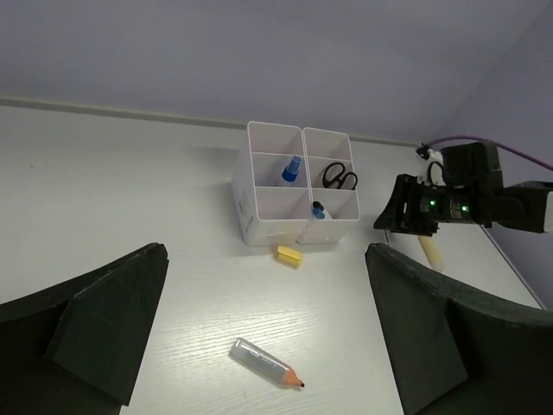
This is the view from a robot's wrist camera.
Input: Please estimate the fingertips' distance from the yellow eraser at (x=289, y=255). Measure in cm. Round it.
Output: 38cm.
Input: Please report the distance between the fingertips and the white plastic organiser tray at (x=270, y=140). Measure in cm. Round it.
Output: 43cm.
Input: left or right for the blue cap at (x=290, y=170)
Output: Right.
